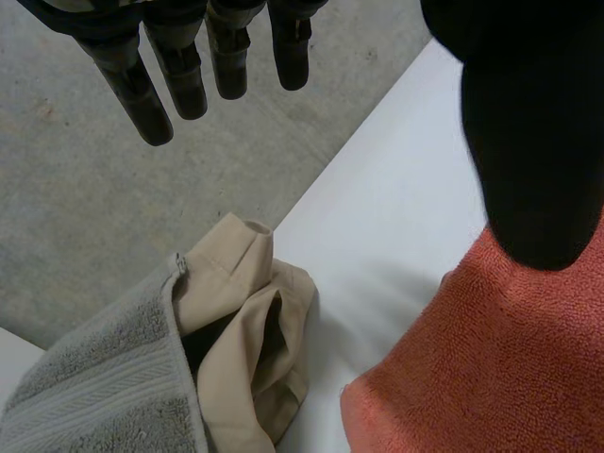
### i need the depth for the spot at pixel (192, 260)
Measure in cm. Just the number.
25.6

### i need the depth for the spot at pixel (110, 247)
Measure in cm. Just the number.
62.9

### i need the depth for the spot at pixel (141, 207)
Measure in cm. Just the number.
63.4

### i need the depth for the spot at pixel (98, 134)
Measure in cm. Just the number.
59.6

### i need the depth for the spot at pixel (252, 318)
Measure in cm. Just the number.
22.3

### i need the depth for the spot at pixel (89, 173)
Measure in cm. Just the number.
60.1

